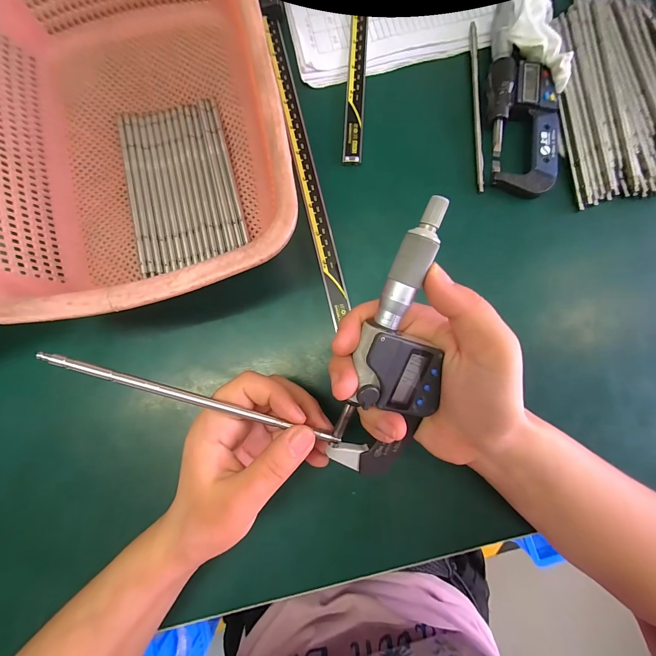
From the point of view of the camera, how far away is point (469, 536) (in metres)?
0.23

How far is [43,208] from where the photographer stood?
0.25m

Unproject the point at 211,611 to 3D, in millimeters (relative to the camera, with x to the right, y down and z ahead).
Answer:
(-81, 199, 213)

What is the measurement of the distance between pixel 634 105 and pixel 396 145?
188 millimetres

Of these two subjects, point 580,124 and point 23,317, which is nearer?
point 23,317

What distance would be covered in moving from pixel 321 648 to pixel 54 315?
1.042ft

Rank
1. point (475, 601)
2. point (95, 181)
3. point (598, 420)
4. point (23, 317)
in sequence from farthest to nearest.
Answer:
1. point (475, 601)
2. point (95, 181)
3. point (598, 420)
4. point (23, 317)

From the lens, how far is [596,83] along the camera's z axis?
0.812 feet

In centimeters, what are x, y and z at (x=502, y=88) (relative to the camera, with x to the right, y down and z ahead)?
(14.4, -19.8, 25.1)

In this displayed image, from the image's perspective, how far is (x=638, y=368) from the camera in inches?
9.53

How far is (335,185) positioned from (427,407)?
0.645 ft

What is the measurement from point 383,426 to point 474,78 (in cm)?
30.5

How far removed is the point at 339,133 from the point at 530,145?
15.9 centimetres

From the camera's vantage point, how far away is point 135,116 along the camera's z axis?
0.27 m

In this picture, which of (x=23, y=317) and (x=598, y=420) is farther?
(x=598, y=420)

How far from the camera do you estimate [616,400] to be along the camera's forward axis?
0.777 ft

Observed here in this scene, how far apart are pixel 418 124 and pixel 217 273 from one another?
22.6cm

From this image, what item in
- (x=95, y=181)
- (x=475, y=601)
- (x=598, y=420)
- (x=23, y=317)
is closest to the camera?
(x=23, y=317)

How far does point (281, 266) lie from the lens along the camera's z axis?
10.09 inches

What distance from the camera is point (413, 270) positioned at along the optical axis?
0.15 m

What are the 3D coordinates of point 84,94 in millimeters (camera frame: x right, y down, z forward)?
(-216, -207, 269)

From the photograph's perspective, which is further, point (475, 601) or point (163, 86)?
point (475, 601)

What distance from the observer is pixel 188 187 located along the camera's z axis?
0.26m
